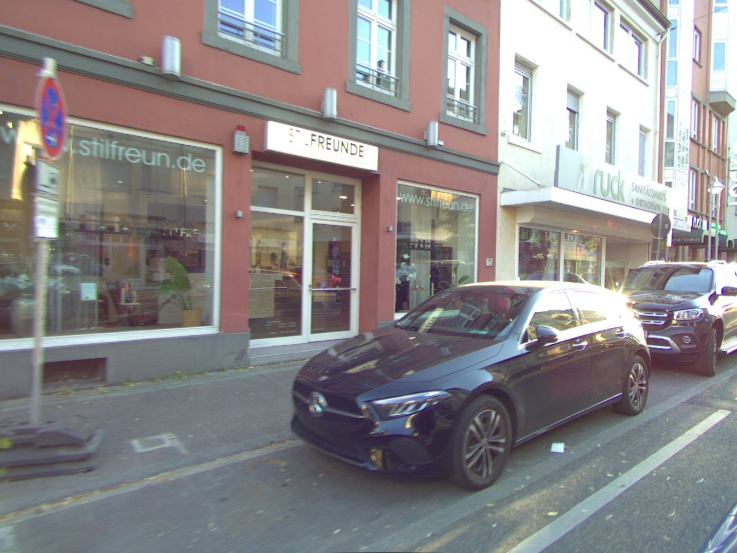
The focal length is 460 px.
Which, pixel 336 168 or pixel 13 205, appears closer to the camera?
pixel 336 168

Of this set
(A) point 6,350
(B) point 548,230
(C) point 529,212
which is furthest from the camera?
(B) point 548,230

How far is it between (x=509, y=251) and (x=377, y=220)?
12.9ft

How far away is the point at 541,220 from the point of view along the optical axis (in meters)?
10.6

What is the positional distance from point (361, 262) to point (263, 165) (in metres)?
2.46

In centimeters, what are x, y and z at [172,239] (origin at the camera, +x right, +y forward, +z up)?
(-454, 1081, 82)

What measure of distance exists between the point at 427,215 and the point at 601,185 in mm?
4344

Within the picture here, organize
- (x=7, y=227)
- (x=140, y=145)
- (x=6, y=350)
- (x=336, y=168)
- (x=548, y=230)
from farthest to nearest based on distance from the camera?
(x=548, y=230) → (x=7, y=227) → (x=336, y=168) → (x=140, y=145) → (x=6, y=350)

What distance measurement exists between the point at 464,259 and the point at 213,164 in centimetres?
584

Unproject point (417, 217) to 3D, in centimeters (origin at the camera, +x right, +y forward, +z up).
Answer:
(107, 1002, 126)

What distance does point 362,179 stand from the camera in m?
8.52

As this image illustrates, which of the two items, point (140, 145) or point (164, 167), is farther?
point (164, 167)

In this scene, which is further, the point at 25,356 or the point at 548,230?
the point at 548,230

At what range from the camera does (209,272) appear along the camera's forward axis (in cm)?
679

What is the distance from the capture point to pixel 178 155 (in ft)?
22.7

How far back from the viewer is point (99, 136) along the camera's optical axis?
576 centimetres

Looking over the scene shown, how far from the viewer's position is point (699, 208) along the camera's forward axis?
18661 mm

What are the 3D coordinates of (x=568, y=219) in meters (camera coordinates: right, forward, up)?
(5.02, 11.24, 1.37)

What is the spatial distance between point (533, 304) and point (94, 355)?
193 inches

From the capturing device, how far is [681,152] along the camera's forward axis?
16.1 meters

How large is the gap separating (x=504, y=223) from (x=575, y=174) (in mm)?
1832

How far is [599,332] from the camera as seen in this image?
14.2 feet

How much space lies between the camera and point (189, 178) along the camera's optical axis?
29.7ft
